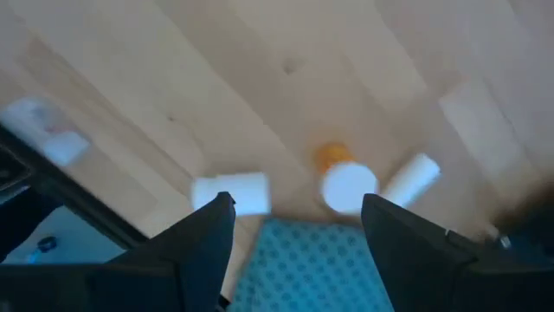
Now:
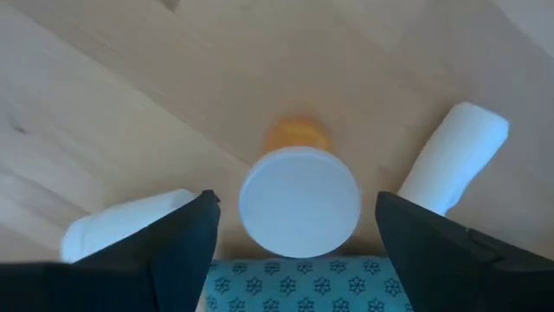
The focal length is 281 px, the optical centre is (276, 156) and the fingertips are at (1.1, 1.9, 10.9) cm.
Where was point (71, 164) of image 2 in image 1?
[194, 145]
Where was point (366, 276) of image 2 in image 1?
[356, 236]
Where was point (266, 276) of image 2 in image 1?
[302, 230]
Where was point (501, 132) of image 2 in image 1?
[435, 172]
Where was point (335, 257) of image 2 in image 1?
[339, 225]
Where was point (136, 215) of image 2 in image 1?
[241, 183]
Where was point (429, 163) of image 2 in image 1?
[399, 180]
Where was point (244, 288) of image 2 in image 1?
[290, 234]
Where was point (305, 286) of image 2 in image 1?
[324, 237]
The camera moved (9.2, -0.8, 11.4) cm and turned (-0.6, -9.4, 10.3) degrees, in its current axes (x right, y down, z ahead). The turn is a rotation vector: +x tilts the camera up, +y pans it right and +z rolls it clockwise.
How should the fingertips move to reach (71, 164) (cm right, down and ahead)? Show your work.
Same point in image 1: (194, 145)
Lens distortion: small
Corrected for the turn = (194, 145) rotated by (0.6, 9.4, -10.3) degrees = (241, 153)
Disparity in x = 241 − 71 = 170 px
Pixels from centre = 241 − 276 = -35 px
Depth = (focal length × move right − pixels from centre × move ahead) ÷ disparity = (281 × 9.2 − (-35) × 11.4) ÷ 170 = (2585.2 − (-399)) ÷ 170 = 2984.2 ÷ 170 = 17.6 cm
Right of the camera ≈ -13.1 cm
Down from the camera ≈ 0.5 cm
Offset = (right, down, depth) − fingertips = (-13.1, 0.5, 17.6) − (1.1, 1.9, 10.9) = (-14.2, -1.4, 6.7) cm
If I closed now, would that point be between the fingertips? no
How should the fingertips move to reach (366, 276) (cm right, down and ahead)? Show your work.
Same point in image 1: (356, 236)
Lens distortion: small
Corrected for the turn = (356, 236) rotated by (0.6, 9.4, -10.3) degrees = (422, 217)
Disparity in y = 217 − 276 = -59 px
Pixels from centre = 217 − 156 = 61 px
Depth = (focal length × move down − pixels from centre × move ahead) ÷ disparity = (281 × (-0.8) − 61 × 11.4) ÷ (-59) = (-224.8 − 695.4) ÷ (-59) = -920.2 ÷ (-59) = 15.6 cm
Right of the camera = (x − centre x) × depth ÷ focal length = (366 − 276) × 15.6 ÷ 281 = 5.0 cm
Down from the camera = (y − centre y) × depth ÷ focal length = (276 − 156) × 15.6 ÷ 281 = 6.7 cm
Offset = (right, down, depth) − fingertips = (5.0, 6.7, 15.6) − (1.1, 1.9, 10.9) = (3.9, 4.8, 4.7) cm
If I closed now, would that point be between the fingertips? no
